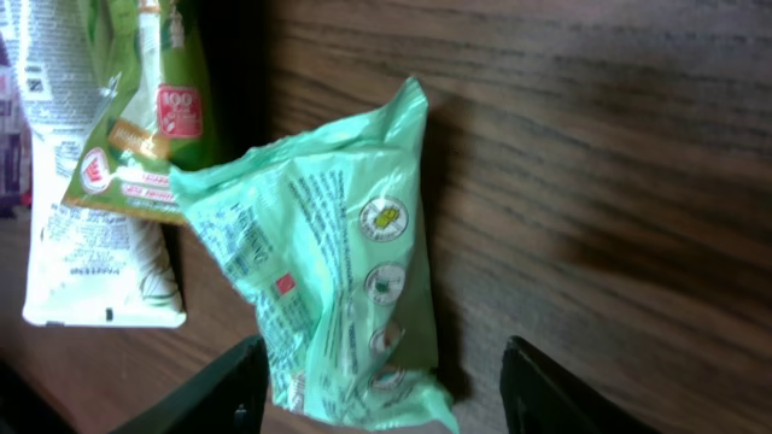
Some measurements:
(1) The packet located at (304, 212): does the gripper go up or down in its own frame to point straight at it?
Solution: up
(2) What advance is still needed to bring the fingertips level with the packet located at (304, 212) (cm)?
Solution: 2.8
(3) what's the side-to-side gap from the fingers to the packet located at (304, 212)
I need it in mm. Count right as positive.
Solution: -22
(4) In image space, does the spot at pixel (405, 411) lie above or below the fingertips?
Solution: below
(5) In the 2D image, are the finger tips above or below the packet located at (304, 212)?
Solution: below
